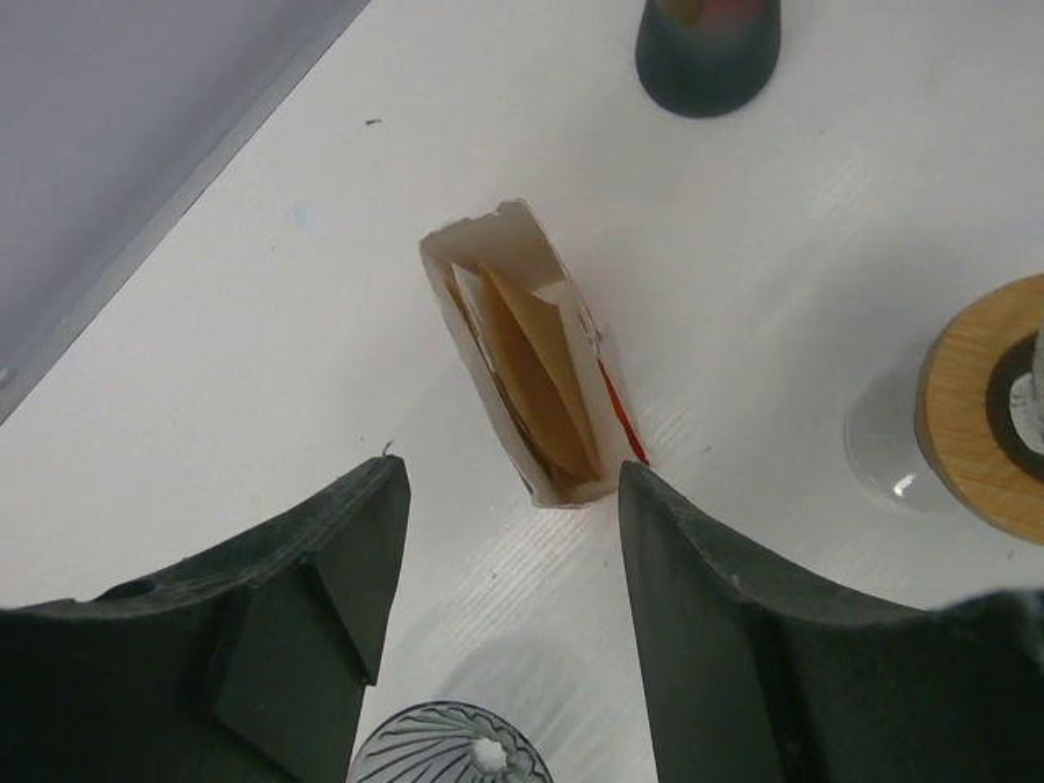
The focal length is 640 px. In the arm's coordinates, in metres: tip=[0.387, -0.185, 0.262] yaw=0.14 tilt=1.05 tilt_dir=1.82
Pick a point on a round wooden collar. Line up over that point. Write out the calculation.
Round wooden collar: pixel (976, 366)
Spot straight below the gripper: (602, 484)
Error right in the image ≈ 0.148 m
Error up in the image ≈ 0.041 m
Image right, in the arm's axes = (cos(yaw), sin(yaw)) = (cos(0.14), sin(0.14)) = (0.990, 0.140)
Image up, in the arm's axes = (-sin(yaw), cos(yaw)) = (-0.140, 0.990)
Move = error right × image right + error up × image up = 0.148 × (0.990, 0.140) + 0.041 × (-0.140, 0.990) = (0.141, 0.061) m
New position = tip + move = (0.387, -0.185) + (0.141, 0.061) = (0.528, -0.124) m
Distance to move = √(0.141² + 0.061²) = 0.154 m
Lined up before the move (within 0.02 m)? 0.154 ≥ 0.02, so no
